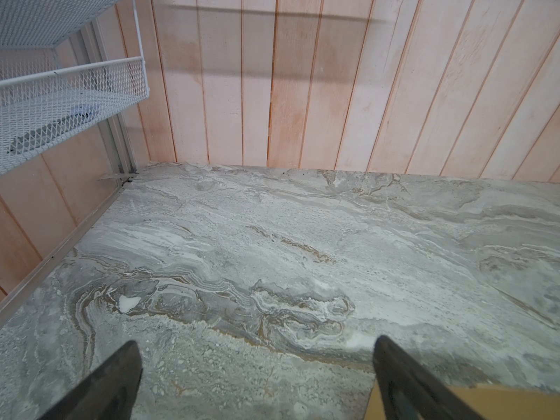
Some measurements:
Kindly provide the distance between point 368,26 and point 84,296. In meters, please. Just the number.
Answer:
0.506
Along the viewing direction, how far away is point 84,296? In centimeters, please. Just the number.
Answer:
21.8
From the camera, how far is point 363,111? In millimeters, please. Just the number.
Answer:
445
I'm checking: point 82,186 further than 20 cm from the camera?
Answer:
Yes.
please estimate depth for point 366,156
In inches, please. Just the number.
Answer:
19.2
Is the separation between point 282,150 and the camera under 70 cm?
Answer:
Yes.
